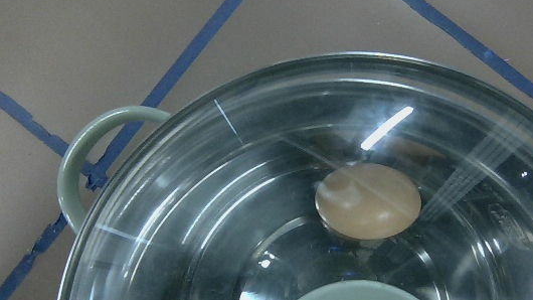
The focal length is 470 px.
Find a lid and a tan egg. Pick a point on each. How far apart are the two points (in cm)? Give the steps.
Lid: at (215, 228), depth ≈ 25.6 cm
Tan egg: at (367, 201), depth ≈ 26.2 cm
Offset in the image plane ≈ 8.5 cm
Depth offset = 26.2 - 25.6 = 0.6 cm
Total distance = sqrt(offset in the image plane^2 + depth offset^2) = sqrt(8.5^2 + 0.6^2) = 8.5 cm
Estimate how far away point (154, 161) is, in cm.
19.5
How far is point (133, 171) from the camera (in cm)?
19.3
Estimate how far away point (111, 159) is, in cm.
33.2
